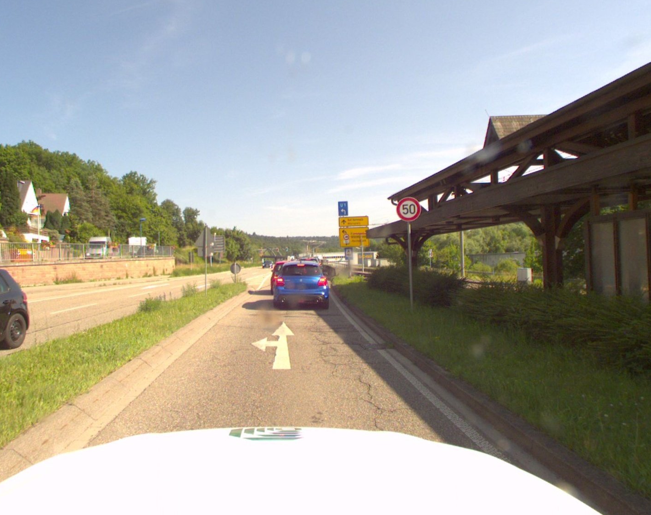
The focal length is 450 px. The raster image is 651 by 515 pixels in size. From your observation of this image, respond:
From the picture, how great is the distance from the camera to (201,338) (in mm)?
8293

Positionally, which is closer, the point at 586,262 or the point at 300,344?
the point at 300,344

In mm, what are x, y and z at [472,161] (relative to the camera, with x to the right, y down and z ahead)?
(4271, -2874, 14304)

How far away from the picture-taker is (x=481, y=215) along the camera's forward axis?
14035 millimetres

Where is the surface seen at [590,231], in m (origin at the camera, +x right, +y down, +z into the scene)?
(4.45, -0.45, 8.48)

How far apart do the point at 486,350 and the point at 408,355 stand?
107 cm

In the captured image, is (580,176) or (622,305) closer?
(622,305)

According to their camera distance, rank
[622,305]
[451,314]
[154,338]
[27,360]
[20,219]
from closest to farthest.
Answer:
1. [27,360]
2. [622,305]
3. [154,338]
4. [451,314]
5. [20,219]

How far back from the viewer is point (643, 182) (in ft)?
29.6

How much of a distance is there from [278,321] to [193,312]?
209 centimetres

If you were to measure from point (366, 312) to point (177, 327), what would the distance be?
4.90 metres

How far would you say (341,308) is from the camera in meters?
13.6

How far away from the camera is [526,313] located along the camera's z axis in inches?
309

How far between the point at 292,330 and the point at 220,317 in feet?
9.65

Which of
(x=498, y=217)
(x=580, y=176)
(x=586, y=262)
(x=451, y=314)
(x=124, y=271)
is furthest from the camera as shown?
(x=124, y=271)

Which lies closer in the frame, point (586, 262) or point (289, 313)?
point (586, 262)

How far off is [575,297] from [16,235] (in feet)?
147

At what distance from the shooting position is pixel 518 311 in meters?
7.95

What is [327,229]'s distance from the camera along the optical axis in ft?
90.9

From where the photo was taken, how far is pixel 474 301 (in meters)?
9.77

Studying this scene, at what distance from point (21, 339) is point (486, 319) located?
8506mm

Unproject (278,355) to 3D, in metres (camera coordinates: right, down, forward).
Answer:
(-0.77, 1.51, 6.89)

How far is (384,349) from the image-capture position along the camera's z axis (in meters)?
7.53
